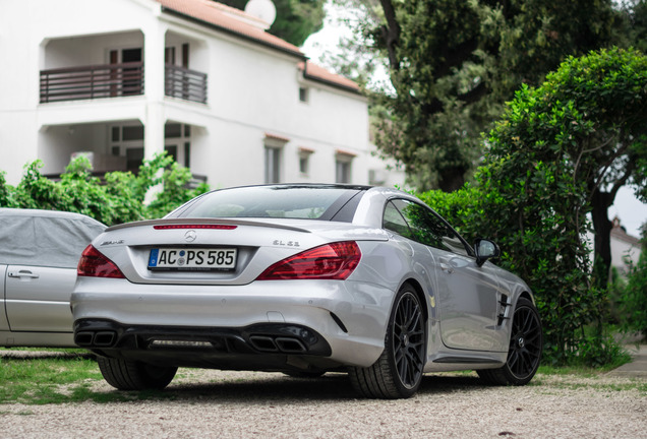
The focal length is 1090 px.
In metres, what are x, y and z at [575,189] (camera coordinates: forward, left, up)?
(10.81, -2.49, 0.30)

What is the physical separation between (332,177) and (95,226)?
101 feet

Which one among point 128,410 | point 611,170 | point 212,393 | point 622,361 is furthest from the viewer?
point 611,170

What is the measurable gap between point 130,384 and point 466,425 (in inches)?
108

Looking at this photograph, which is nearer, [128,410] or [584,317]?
[128,410]

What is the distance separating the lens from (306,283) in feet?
21.7

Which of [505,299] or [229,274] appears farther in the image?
[505,299]

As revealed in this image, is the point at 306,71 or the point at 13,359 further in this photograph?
the point at 306,71

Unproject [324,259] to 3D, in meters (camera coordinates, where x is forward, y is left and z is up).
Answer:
(6.68, 0.00, -0.25)

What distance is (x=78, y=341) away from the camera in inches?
278

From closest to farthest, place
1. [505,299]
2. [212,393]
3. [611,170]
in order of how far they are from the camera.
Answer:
[212,393]
[505,299]
[611,170]

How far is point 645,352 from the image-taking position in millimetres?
13148

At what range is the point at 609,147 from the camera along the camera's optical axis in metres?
22.1

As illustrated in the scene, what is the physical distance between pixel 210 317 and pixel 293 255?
63 cm

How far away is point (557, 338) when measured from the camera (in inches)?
431

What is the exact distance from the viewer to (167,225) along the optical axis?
6945mm

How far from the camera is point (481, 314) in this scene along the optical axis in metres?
8.64

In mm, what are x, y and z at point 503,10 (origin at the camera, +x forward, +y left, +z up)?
(24453, -4021, 4681)

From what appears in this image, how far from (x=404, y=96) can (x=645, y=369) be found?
15.7 metres

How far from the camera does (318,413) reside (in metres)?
6.47

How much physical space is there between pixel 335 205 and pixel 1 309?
485 centimetres

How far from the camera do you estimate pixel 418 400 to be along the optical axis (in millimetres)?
7328

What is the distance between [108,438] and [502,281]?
182 inches
